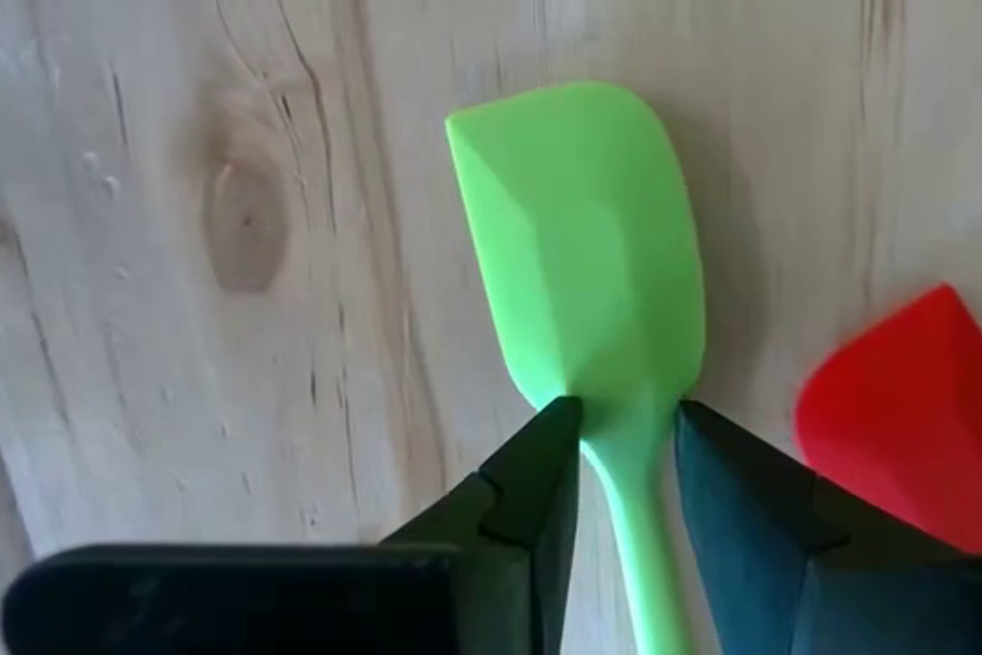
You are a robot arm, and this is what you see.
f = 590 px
Does the red spatula at (939,428) show up to the right of the hand in the frame?
1: No
2: Yes
2

Seen in the photo, is the green spatula at (584,246) positioned left or right of the red spatula at (939,428)?
1: left
2: right
1

To get the red spatula at (939,428) to the green spatula at (584,246), which way does it have to go in the frame: down or up?
1: down
2: up
2

